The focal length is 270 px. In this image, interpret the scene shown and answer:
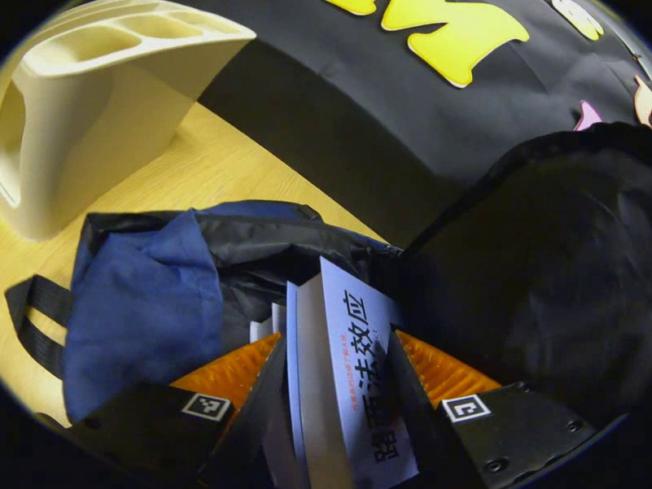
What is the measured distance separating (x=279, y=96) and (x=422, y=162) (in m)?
0.284

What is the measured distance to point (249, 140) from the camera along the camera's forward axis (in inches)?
16.41

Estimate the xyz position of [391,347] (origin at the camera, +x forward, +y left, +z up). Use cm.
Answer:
(12.6, -3.4, -6.3)

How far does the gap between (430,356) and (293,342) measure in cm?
7.1

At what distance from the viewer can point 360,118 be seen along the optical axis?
0.382 meters

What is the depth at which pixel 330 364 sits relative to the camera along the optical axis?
105mm

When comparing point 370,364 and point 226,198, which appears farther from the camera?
point 226,198

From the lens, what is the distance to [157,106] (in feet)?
0.498

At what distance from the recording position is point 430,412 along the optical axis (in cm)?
6.6

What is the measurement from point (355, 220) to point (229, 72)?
15.90 inches

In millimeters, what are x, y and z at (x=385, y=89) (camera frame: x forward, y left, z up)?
(351, -96, 296)

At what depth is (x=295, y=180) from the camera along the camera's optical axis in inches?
17.46

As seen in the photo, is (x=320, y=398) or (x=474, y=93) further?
(x=474, y=93)

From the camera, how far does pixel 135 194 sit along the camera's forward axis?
7.43 inches

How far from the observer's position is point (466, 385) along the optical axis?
3.04 inches

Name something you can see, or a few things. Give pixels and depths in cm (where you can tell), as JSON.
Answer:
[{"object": "wooden table", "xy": [207, 169], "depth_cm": 28.9}, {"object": "pale book", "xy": [357, 344], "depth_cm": 12.3}, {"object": "cream bookshelf", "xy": [93, 108]}, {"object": "blue schoolbag", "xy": [146, 303]}]

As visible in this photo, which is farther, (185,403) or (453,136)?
(453,136)

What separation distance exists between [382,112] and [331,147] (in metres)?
0.114
